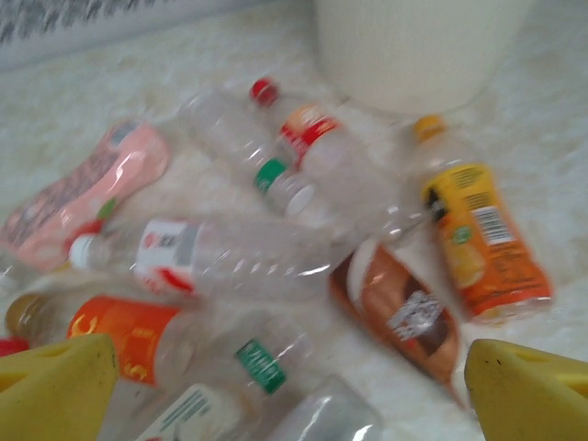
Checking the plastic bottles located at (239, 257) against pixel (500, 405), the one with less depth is pixel (500, 405).
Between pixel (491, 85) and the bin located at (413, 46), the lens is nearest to the bin located at (413, 46).
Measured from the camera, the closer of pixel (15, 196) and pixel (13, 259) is pixel (13, 259).
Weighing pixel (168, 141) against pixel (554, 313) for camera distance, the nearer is pixel (554, 313).
